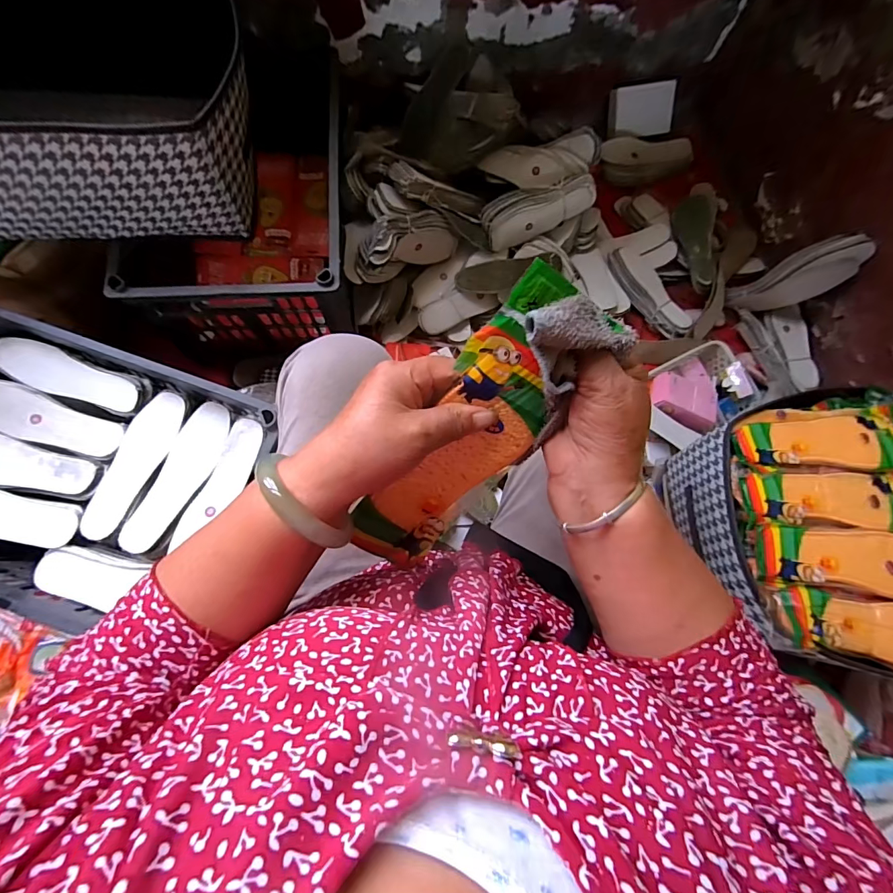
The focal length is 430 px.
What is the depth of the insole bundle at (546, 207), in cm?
86.4
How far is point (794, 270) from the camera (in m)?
0.833
